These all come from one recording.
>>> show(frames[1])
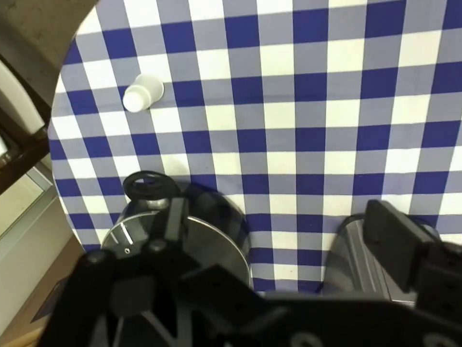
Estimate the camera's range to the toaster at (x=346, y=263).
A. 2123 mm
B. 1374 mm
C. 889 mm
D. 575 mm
D. 575 mm
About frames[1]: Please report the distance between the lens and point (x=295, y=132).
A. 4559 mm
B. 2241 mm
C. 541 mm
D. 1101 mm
C. 541 mm
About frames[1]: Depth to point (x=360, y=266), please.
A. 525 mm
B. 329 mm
A. 525 mm
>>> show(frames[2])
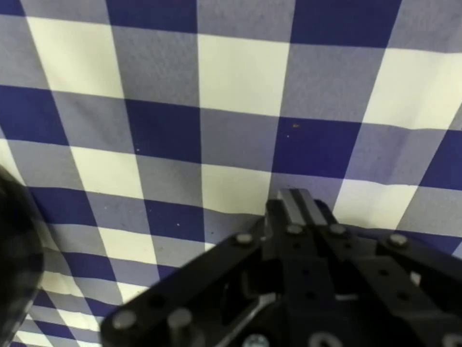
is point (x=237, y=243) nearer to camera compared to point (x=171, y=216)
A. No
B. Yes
B. Yes
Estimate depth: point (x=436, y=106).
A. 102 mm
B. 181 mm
B. 181 mm
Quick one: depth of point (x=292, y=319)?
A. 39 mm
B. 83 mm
B. 83 mm
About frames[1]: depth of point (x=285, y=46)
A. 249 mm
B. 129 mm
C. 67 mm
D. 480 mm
D. 480 mm
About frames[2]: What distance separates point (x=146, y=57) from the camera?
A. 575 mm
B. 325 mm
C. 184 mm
C. 184 mm
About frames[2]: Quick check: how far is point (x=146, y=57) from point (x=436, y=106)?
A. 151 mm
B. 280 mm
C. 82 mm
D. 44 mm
A. 151 mm
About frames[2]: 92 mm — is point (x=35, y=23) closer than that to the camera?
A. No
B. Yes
A. No
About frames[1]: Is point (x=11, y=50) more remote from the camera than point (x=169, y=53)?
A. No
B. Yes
B. Yes
